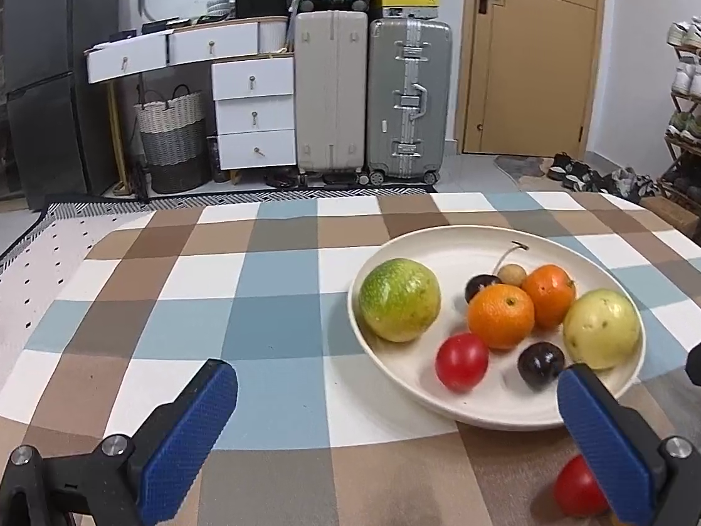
The large green fruit at 399,295 — how wide is it in reality (inches)? Leave out the unit.
1.9

The red tomato at 461,360 — how wide is it in reality (inches)? Leave out the unit.
1.2

Order the large green fruit at 399,295 and the black fridge by distance to the camera: which is closest?
large green fruit

Which is closest to the camera between the shoe rack and the red tomato at 461,360?
red tomato

